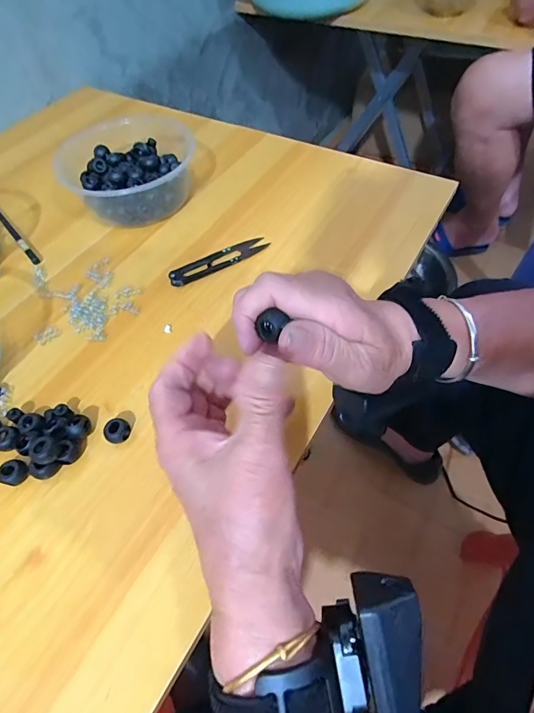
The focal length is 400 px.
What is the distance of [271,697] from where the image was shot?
0.152 metres

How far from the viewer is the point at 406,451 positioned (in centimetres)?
68.1

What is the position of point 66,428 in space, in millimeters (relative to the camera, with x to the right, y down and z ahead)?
(-138, 49, 272)

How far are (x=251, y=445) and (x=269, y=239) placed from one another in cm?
27.0

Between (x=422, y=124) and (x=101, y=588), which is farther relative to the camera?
(x=422, y=124)

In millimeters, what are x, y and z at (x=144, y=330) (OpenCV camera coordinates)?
(-104, -22, 336)

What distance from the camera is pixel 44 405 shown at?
301mm

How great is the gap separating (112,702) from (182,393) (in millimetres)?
160

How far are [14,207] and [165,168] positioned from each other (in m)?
0.175

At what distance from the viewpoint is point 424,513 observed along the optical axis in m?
0.695

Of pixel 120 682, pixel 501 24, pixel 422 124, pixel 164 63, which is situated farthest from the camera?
pixel 422 124

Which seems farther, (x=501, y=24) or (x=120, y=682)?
(x=501, y=24)

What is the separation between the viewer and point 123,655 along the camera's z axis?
0.213 m

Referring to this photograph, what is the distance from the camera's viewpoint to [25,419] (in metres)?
0.283

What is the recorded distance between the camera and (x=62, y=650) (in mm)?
218

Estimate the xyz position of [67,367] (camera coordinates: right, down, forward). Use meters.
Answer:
(-0.161, 0.009, 0.321)

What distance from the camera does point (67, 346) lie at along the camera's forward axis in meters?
0.331

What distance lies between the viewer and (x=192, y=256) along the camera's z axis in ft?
1.249

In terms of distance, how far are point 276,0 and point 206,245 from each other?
543mm

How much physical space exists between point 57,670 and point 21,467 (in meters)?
0.121

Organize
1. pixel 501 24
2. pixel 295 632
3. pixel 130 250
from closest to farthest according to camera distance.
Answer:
pixel 295 632, pixel 130 250, pixel 501 24

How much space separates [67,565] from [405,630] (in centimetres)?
19.4

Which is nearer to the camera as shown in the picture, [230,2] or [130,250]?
[130,250]
